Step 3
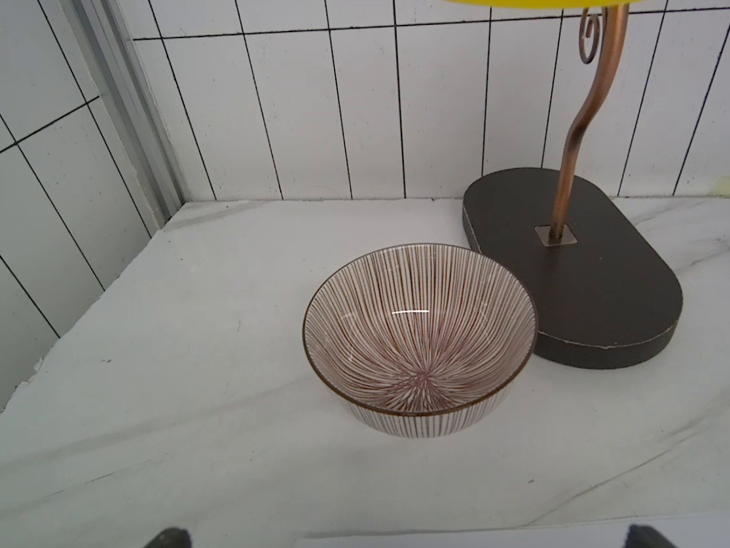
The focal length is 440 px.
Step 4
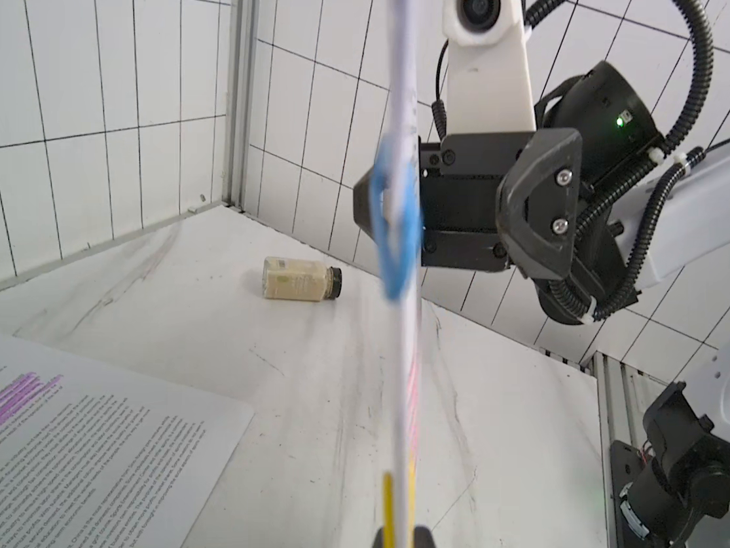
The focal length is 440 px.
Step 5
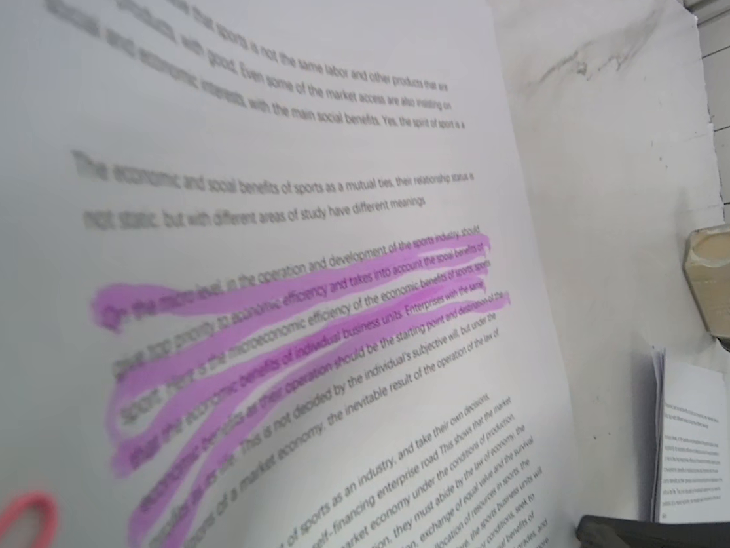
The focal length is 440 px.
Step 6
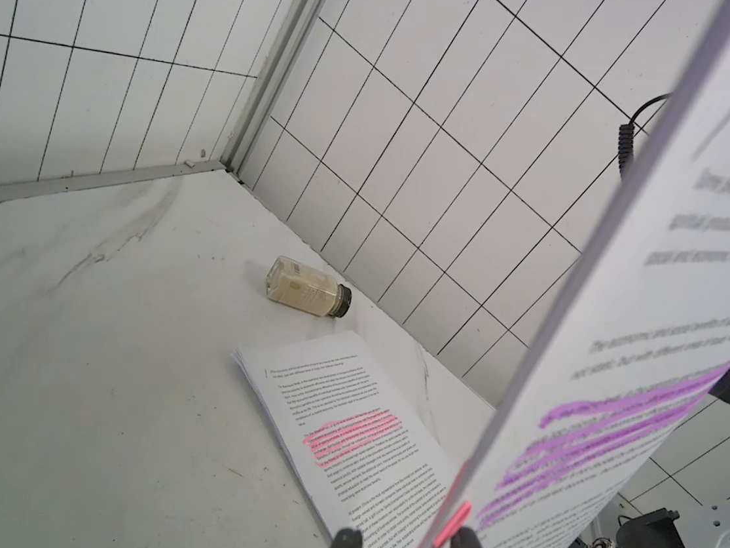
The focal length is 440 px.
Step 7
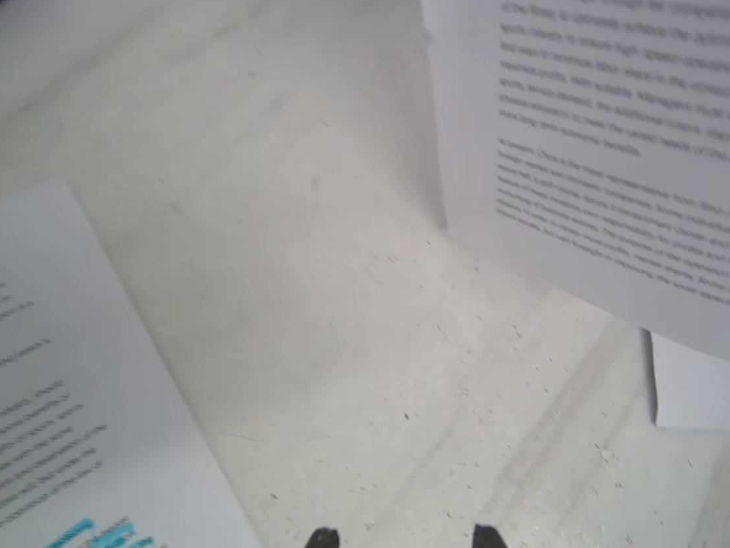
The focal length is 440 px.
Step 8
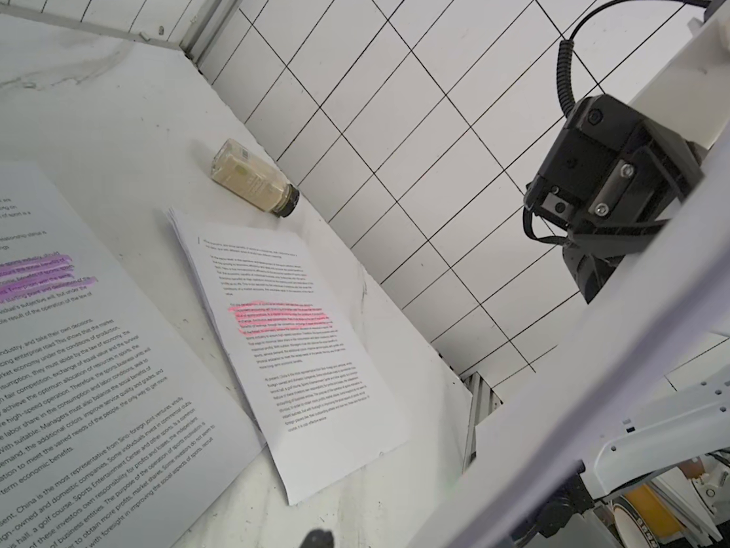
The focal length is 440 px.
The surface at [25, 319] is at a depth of 0.313 m.
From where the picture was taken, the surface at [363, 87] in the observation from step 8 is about 0.727 m away.
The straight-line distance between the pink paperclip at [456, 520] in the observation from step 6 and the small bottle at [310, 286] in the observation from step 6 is 0.494 m.
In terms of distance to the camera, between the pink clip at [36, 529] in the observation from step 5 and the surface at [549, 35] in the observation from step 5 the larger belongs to the surface at [549, 35] in the observation from step 5.
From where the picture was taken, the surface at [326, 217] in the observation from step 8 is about 0.805 m away.
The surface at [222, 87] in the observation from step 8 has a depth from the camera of 0.804 m.
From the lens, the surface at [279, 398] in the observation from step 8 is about 0.427 m away.
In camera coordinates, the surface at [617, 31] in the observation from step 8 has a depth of 0.596 m.
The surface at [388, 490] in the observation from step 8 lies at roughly 0.459 m from the camera.
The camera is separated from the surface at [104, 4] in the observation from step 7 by 0.264 m.
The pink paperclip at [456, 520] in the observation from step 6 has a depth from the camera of 0.088 m.
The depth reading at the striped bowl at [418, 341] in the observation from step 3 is 0.244 m.
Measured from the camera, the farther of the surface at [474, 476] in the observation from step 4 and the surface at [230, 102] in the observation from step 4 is the surface at [230, 102] in the observation from step 4.
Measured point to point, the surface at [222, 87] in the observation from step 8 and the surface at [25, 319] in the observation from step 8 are 0.593 m apart.
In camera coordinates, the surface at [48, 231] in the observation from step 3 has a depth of 0.385 m.
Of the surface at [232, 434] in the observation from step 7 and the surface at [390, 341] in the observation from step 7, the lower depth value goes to the surface at [232, 434] in the observation from step 7.
